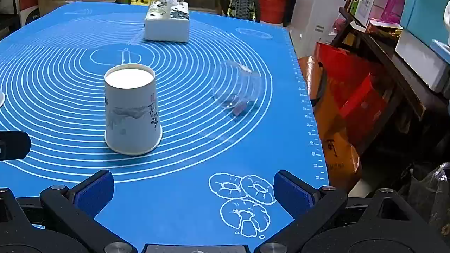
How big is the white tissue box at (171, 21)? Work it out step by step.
Real span ≈ 8.9 cm
Opposite edges: (144, 20), (189, 22)
Span in pixels = sqrt((189 - 144)^2 + (22 - 20)^2) = 45 px
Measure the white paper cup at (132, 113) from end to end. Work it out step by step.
Real span ≈ 9.8 cm
Opposite edges: (132, 63), (133, 155)
Span in pixels = sqrt((133 - 132)^2 + (155 - 63)^2) = 92 px
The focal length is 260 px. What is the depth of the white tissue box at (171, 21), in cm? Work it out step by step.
Distance from the camera = focal length * real span / span in pixels = 260 * 8.9 / 45 = 51.4 cm
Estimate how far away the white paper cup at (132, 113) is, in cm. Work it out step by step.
Distance from the camera = focal length * real span / span in pixels = 260 * 9.8 / 92 = 27.7 cm
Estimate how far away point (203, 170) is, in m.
0.271
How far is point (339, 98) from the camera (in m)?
1.024
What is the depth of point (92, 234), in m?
0.061
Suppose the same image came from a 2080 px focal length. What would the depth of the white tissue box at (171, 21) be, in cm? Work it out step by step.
Distance from the camera = focal length * real span / span in pixels = 2080 * 8.9 / 45 = 411.4 cm
